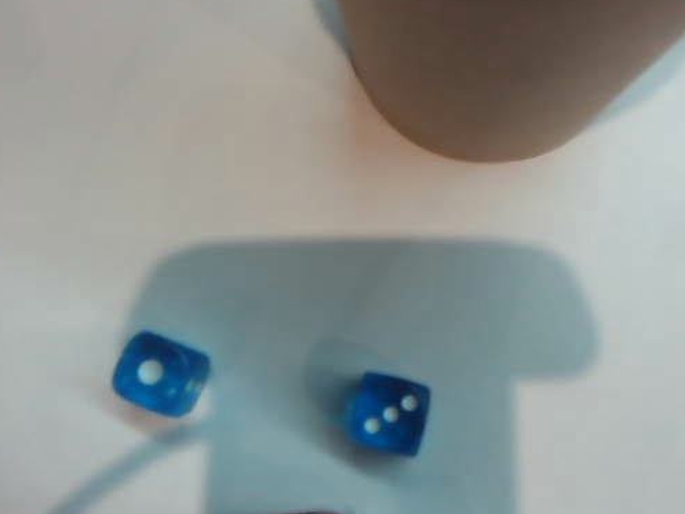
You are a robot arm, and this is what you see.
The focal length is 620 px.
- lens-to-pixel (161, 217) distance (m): 0.122
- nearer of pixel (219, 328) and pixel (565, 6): pixel (565, 6)
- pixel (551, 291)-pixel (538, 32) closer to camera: pixel (538, 32)
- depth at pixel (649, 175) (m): 0.118
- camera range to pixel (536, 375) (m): 0.111
